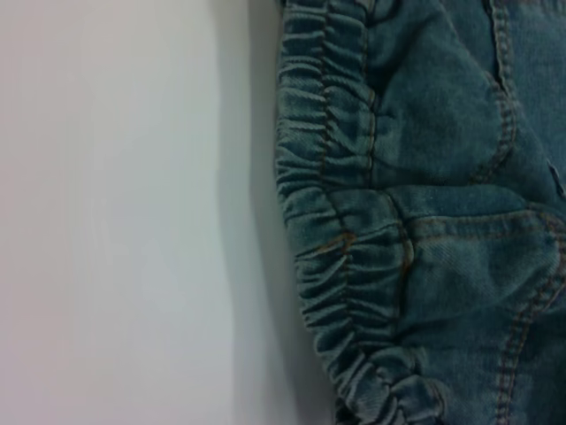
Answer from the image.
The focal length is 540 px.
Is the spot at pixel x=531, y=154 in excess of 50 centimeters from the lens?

no

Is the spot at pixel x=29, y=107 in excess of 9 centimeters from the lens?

yes

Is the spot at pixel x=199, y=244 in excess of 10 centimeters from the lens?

yes

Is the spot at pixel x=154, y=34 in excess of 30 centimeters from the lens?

no

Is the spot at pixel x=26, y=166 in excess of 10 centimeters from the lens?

yes

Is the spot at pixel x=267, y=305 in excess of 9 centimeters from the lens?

yes

